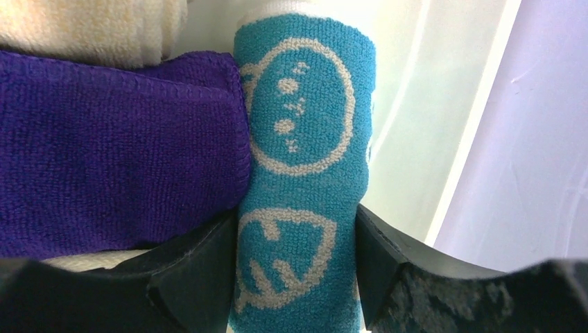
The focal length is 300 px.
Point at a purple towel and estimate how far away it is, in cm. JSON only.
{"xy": [125, 141], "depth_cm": 8.6}
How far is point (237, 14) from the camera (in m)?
0.12
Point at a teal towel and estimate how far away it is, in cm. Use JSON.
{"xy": [305, 57], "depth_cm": 10.6}
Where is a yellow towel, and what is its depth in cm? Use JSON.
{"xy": [119, 34], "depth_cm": 8.4}
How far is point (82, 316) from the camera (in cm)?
4.3
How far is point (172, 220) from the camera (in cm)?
10.1
